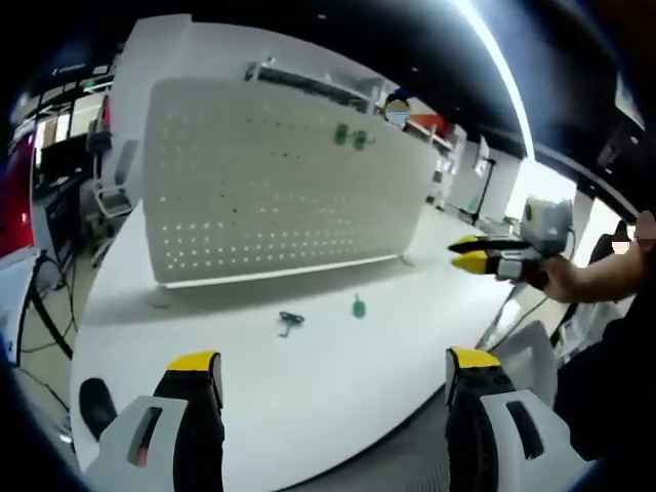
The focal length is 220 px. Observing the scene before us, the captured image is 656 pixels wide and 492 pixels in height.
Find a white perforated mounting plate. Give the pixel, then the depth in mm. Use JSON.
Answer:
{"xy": [277, 195], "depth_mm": 377}

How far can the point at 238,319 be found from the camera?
335mm

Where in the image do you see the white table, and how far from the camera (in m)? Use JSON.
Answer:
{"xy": [308, 390], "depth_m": 0.256}

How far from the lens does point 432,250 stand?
85.7 centimetres

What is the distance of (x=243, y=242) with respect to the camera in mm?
388

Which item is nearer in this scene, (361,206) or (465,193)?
(361,206)

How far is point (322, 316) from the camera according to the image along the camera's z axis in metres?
0.396

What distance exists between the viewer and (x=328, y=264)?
546 mm

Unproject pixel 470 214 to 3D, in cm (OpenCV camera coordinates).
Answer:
(150.5, -39.0, 198.9)

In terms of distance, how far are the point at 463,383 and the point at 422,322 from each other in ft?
1.340

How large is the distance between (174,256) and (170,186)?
0.424ft

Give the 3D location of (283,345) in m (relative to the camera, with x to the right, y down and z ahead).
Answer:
(-0.076, 0.149, 0.315)

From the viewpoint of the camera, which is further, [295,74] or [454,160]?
[454,160]

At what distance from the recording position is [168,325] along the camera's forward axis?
0.885 ft

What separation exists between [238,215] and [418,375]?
0.419 meters

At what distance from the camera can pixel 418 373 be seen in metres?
0.311

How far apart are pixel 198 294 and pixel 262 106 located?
351mm

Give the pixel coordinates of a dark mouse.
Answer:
(94, 395)

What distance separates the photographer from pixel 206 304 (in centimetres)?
33.8

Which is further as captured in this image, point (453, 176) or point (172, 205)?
point (453, 176)
